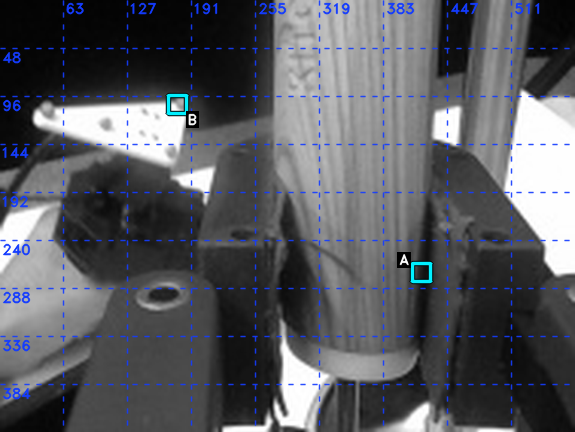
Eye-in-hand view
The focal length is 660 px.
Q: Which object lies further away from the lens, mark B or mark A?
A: mark B
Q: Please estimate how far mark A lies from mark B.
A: approximately 29.1 cm
